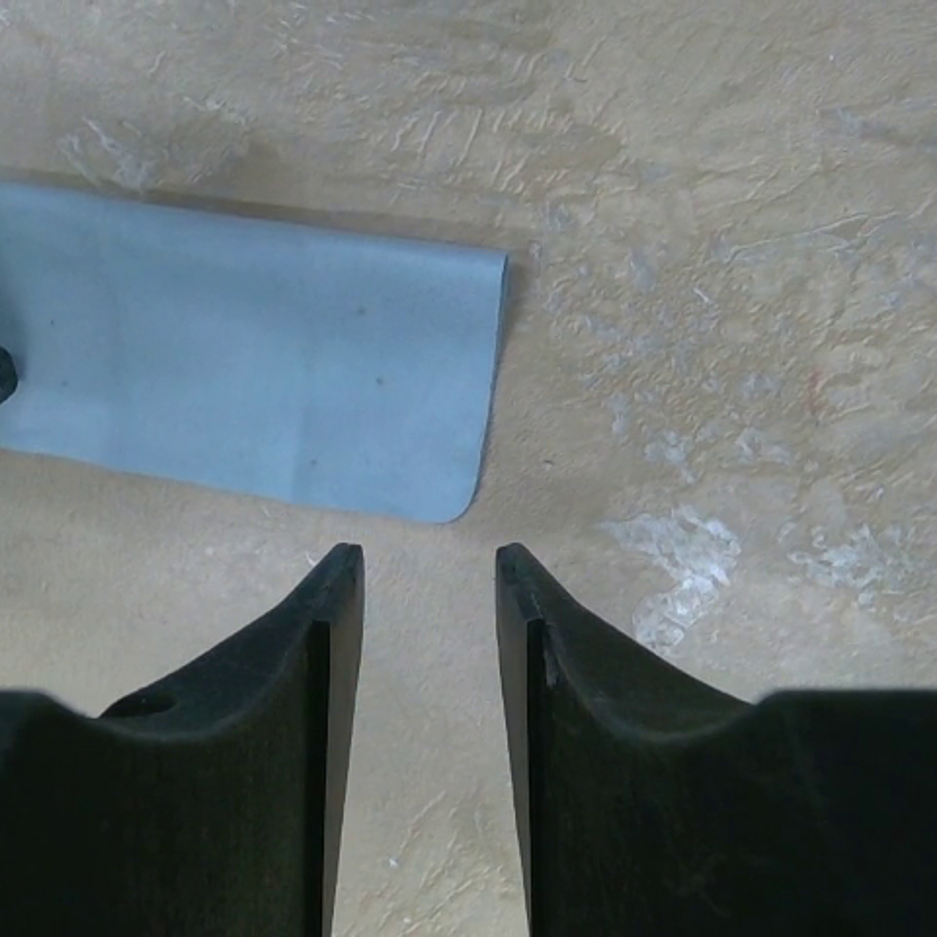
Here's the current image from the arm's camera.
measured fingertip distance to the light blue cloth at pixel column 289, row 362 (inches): 2.5
